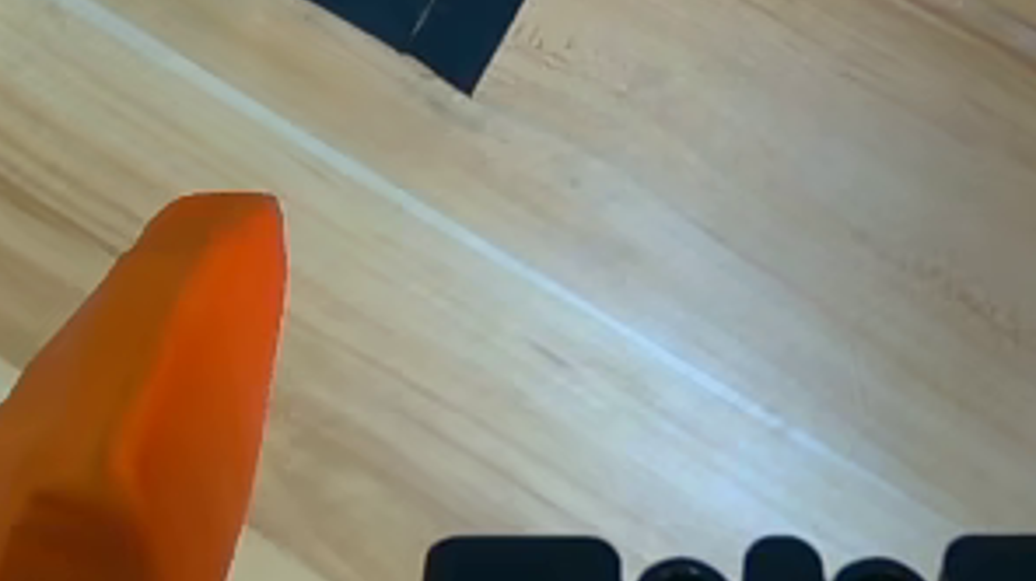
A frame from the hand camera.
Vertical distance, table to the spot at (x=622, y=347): 0.000 meters.
